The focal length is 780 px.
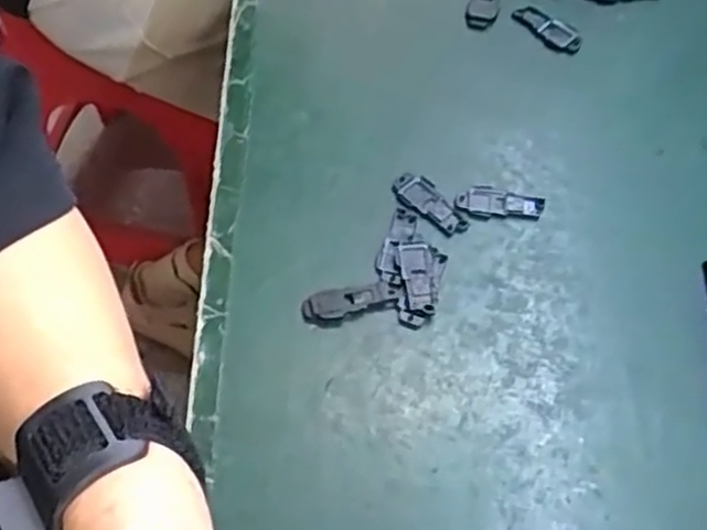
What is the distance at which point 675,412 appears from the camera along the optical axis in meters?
0.33

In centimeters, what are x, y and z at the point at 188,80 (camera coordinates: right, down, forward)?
(-15.8, -17.4, 74.8)

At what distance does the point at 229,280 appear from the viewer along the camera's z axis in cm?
34.5

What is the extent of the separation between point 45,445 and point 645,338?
24.7 cm

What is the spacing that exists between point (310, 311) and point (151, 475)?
0.14 meters

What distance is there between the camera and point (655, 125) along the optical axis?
0.40 metres

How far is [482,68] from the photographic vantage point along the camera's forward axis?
1.393 ft

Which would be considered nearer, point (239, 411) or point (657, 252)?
point (239, 411)

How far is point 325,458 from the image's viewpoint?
1.020 ft

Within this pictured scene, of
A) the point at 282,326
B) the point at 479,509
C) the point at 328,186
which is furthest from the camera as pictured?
the point at 328,186

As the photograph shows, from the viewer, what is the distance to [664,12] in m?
0.44

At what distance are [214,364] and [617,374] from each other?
16.9 cm

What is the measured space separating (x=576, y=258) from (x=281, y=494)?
0.560 ft

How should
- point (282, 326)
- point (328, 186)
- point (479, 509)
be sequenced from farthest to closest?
point (328, 186)
point (282, 326)
point (479, 509)

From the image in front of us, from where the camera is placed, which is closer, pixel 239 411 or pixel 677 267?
pixel 239 411

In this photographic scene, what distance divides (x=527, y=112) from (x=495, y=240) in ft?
0.27

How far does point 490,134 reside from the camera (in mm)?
398

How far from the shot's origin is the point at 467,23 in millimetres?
434

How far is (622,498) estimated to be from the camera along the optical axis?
0.30 metres

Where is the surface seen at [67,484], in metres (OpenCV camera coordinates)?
(-0.081, 0.062, 0.213)

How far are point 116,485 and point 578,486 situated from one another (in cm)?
18.3

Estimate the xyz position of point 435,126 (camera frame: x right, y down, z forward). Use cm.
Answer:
(4.0, -6.9, 40.1)
